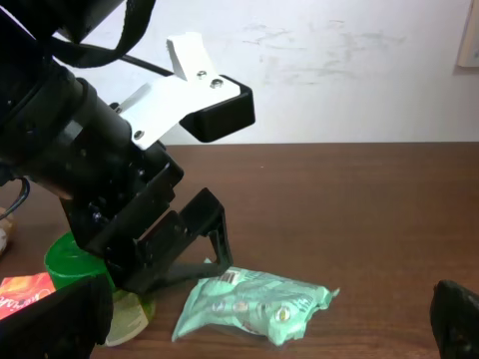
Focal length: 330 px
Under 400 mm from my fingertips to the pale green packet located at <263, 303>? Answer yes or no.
Yes
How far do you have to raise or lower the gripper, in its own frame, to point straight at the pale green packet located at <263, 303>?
Down 119 mm
